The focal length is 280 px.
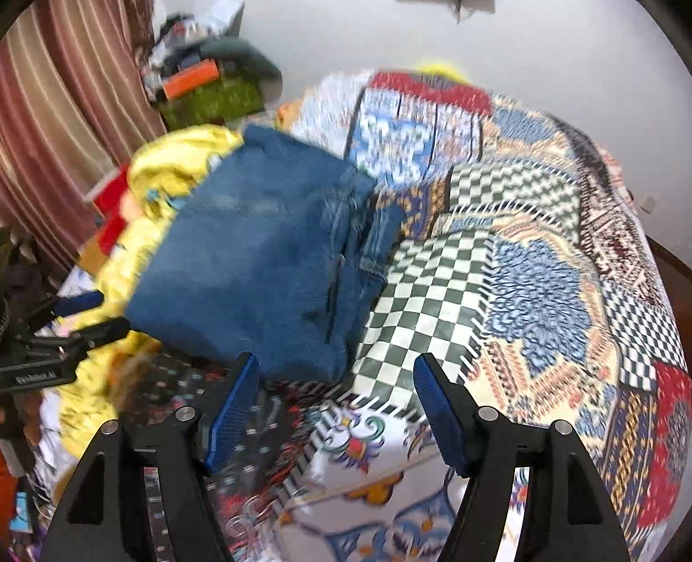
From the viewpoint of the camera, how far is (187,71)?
849 mm

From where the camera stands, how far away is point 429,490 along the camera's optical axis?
0.415 ft

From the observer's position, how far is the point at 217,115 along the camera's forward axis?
3.685 feet

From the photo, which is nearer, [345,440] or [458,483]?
[458,483]

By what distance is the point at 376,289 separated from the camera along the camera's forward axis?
223mm

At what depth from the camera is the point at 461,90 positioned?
0.413 m

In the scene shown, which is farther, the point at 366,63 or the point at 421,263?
the point at 366,63

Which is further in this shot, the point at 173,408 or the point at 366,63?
the point at 366,63

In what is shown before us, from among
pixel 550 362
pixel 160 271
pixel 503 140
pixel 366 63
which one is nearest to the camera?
pixel 550 362

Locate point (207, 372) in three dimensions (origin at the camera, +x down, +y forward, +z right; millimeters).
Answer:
(84, 225, -128)

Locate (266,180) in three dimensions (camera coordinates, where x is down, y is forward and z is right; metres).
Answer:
(-0.096, 0.246, -0.074)

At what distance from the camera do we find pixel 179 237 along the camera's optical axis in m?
0.220

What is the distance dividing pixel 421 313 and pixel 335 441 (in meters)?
0.108

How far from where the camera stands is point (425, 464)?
0.138 meters

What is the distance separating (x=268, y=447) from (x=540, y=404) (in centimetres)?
20.4

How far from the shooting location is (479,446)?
0.061 meters

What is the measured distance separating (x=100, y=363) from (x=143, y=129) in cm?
154.9

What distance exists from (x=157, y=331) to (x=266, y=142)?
22.6 centimetres

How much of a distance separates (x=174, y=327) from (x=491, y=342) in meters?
0.232

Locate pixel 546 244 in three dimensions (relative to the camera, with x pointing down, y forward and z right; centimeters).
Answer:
(-3.4, 20.1, 18.0)

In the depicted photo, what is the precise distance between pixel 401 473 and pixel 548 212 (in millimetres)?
303

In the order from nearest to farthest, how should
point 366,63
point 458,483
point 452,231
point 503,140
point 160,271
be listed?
point 458,483 < point 160,271 < point 452,231 < point 503,140 < point 366,63

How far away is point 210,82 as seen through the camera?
38.92 inches
